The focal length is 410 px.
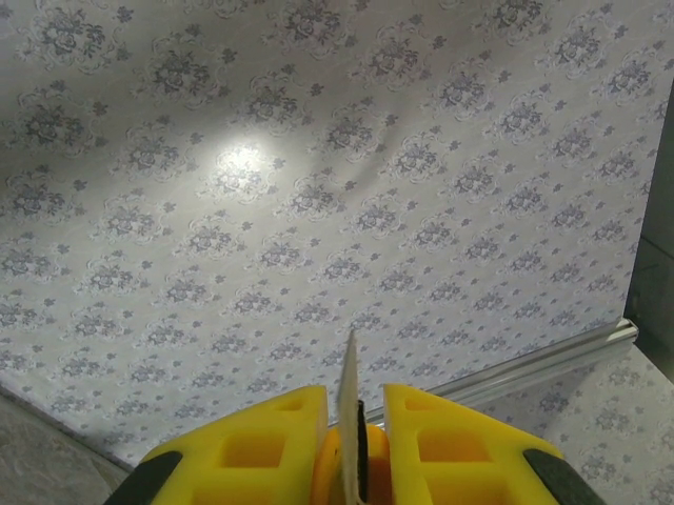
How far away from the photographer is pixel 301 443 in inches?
2.58

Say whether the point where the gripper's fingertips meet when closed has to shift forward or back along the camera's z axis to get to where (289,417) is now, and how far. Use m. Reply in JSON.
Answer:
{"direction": "back", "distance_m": 0.019}

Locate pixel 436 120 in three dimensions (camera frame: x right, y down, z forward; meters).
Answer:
(0.104, -0.147, 0.456)

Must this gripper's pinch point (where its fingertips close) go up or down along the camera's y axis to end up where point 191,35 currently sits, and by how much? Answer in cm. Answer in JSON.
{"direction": "up", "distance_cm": 22.7}

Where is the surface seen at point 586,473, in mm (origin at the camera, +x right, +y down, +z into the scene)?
(382, 346, 640)

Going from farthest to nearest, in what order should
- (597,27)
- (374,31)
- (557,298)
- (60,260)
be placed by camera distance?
(557,298) → (60,260) → (597,27) → (374,31)

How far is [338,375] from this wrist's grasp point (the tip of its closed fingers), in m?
0.627

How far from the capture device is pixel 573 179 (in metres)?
0.543

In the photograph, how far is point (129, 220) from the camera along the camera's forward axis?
0.453m

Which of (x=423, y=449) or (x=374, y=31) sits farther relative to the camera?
(x=374, y=31)

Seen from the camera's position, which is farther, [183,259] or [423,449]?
[183,259]

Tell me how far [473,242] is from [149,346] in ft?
1.557

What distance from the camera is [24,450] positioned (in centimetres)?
55.4

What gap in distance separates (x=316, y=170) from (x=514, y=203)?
0.895ft

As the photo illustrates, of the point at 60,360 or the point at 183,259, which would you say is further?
the point at 60,360

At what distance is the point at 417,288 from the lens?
60.8cm

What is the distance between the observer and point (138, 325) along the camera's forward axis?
0.546 metres

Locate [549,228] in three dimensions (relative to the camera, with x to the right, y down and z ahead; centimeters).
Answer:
(29.7, -3.5, 59.0)

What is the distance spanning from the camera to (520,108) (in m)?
0.467

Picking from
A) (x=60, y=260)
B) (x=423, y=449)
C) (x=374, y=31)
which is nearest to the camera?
(x=423, y=449)

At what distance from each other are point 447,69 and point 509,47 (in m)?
0.069

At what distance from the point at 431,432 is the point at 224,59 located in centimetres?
39.1

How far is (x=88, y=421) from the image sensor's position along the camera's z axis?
641 millimetres

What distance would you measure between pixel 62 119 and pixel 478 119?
0.423 m

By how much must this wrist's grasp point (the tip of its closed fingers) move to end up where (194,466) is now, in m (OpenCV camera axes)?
(-0.023, -0.004, -0.033)

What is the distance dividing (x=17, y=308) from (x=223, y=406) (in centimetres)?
33.4

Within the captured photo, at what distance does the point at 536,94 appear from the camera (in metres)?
0.460
